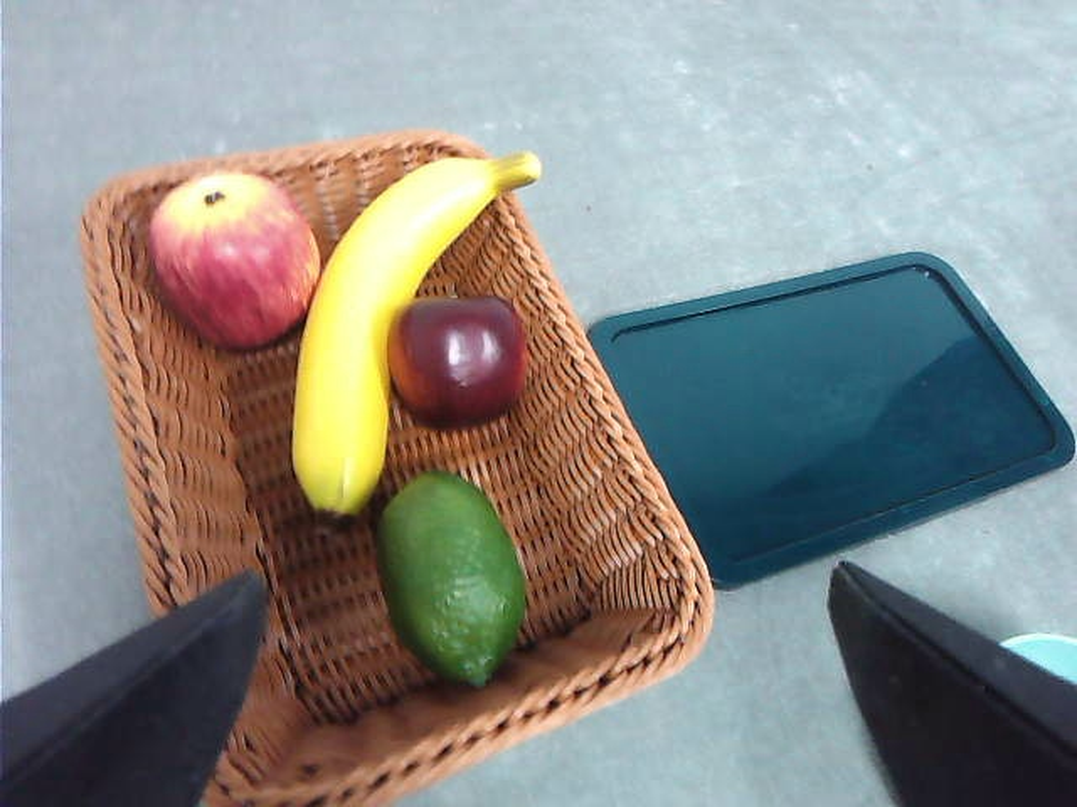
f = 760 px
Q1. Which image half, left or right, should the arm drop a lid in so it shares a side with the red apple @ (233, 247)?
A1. left

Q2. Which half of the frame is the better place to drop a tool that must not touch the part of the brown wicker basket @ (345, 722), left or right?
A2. right

